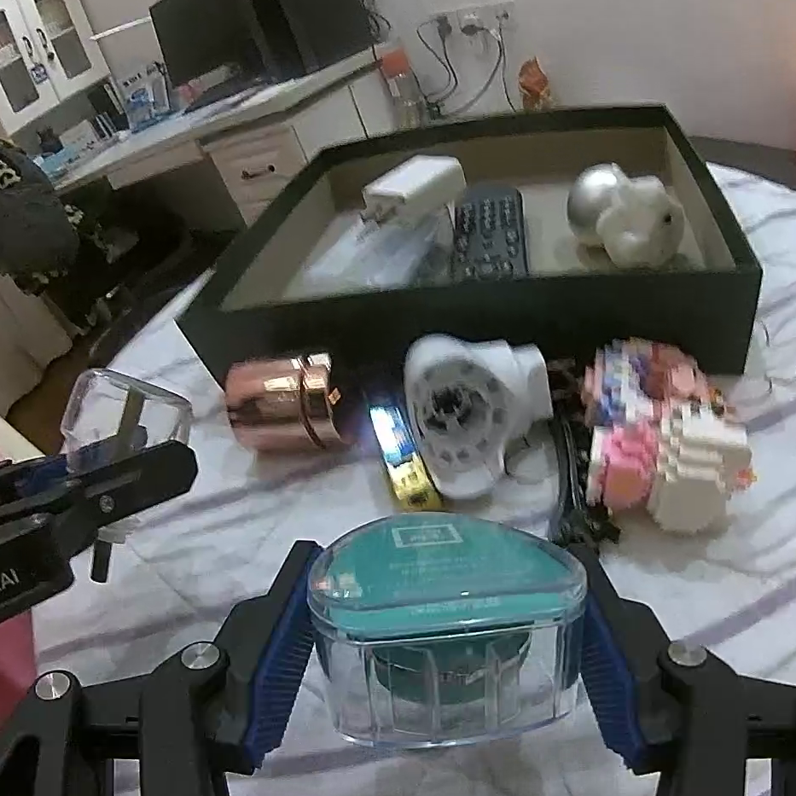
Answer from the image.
If the two objects were actually the same size, which would look bigger in the image, the white dome-shaped gadget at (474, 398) or the black remote?
The white dome-shaped gadget

Rebuilding this photo as paper cutout layers, should the black remote be placed behind the white dome-shaped gadget?
Yes

